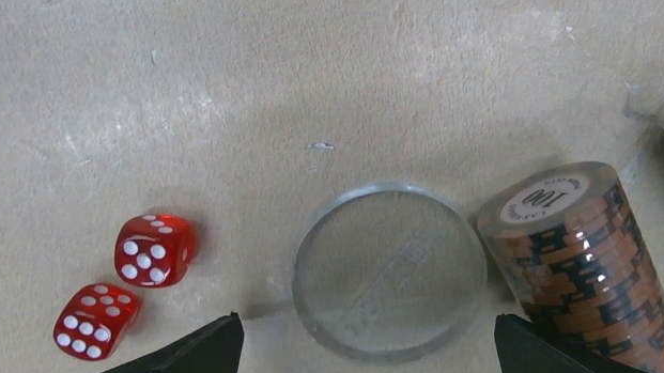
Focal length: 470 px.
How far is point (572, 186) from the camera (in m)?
0.129
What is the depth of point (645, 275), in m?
0.124
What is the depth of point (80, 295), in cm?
14.2
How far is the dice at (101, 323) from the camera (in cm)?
13.4
